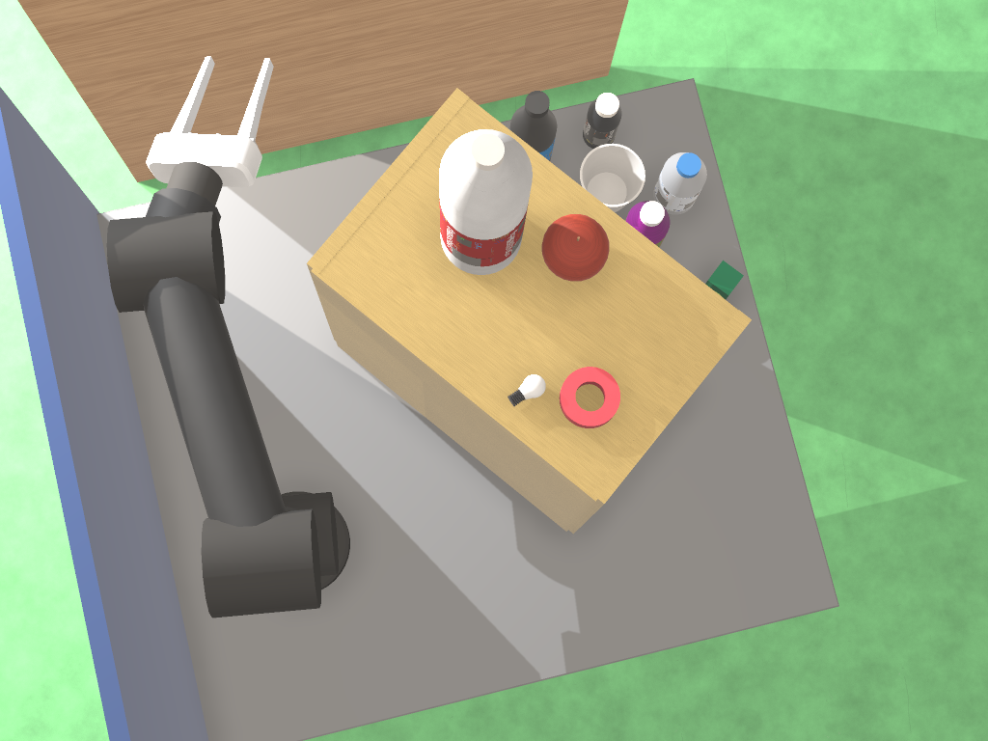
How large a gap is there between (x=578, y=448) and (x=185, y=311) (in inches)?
17.15

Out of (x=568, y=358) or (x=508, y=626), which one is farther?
(x=508, y=626)

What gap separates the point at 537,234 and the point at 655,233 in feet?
1.224

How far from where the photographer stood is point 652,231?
2140 mm

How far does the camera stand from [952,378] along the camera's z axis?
2954 millimetres

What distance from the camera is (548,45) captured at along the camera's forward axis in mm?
2799

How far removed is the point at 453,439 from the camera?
7.235 feet

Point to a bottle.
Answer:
(602, 121)

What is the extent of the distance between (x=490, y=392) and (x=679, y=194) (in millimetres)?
531

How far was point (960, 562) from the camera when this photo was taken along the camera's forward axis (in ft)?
9.516

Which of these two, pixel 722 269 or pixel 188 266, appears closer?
pixel 188 266

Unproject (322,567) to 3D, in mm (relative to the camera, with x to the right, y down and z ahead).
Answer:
(-206, 238, 2019)

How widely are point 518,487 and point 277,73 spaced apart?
85.6 centimetres

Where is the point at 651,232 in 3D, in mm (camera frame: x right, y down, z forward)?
(202, -177, 2141)

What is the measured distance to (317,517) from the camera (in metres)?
2.009

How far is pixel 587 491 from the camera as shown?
5.786ft

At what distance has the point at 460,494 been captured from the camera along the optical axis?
2.203 meters

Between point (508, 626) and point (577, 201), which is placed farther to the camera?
point (508, 626)

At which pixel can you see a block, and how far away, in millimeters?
[724,280], 2225 millimeters
